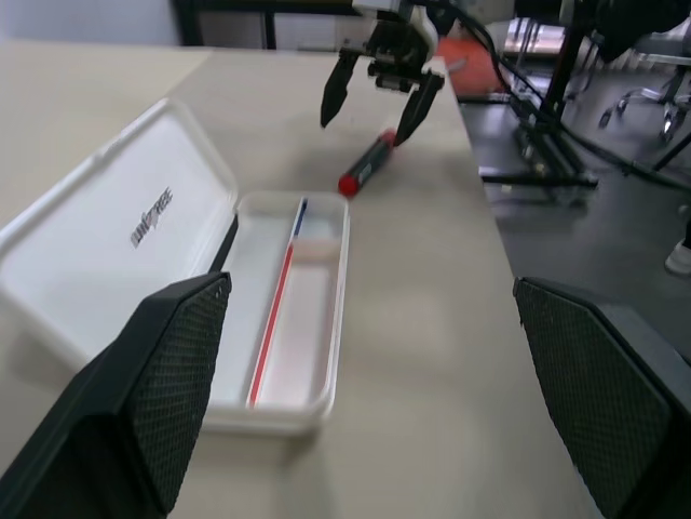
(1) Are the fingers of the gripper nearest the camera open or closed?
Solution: They are open, with a wide gap between them.
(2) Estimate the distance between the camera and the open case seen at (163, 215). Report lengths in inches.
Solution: around 9.9 inches
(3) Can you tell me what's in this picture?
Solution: A white case holding a slim red and blue pencil sits on a pale table, with a dark marker with red ends beside it, a second robot gripper above the marker, and black gripper fingers in the foreground.
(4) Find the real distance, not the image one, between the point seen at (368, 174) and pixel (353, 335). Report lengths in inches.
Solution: around 6.9 inches
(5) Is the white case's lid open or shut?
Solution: Wide open
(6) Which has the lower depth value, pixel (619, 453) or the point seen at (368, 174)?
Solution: pixel (619, 453)
